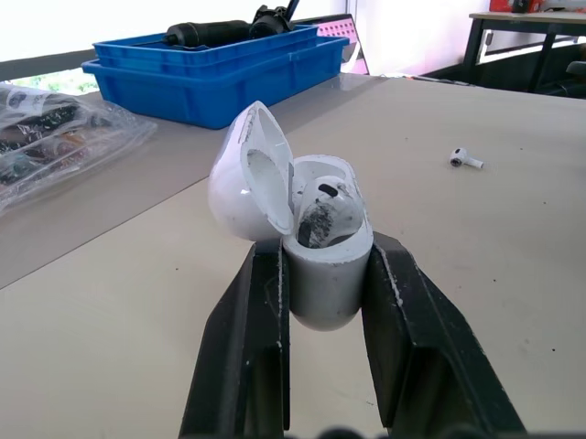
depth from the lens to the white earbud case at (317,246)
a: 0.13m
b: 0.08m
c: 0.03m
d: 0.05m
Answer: b: 0.08m
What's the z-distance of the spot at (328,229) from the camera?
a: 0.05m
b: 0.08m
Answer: b: 0.08m
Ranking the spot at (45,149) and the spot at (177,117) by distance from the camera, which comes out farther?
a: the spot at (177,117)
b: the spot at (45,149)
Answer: a: the spot at (177,117)
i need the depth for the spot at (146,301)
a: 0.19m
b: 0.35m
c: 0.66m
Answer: a: 0.19m
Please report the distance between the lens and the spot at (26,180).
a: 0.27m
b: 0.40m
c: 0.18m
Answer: a: 0.27m
